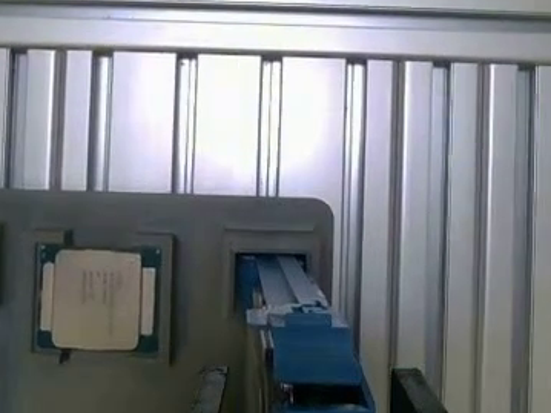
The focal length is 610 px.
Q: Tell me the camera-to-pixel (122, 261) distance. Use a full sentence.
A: Looking through the camera, pixel (122, 261) is about 258 millimetres away.
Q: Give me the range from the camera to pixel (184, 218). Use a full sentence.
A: The camera sees pixel (184, 218) at a depth of 271 millimetres.
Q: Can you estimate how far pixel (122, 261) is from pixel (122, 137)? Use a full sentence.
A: The straight-line distance between pixel (122, 137) and pixel (122, 261) is 58 millimetres.
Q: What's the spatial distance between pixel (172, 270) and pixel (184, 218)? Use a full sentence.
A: In the real scene, pixel (172, 270) and pixel (184, 218) are separated by 23 millimetres, point to point.
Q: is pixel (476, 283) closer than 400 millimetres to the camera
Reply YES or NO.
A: YES
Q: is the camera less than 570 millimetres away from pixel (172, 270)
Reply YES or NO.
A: YES
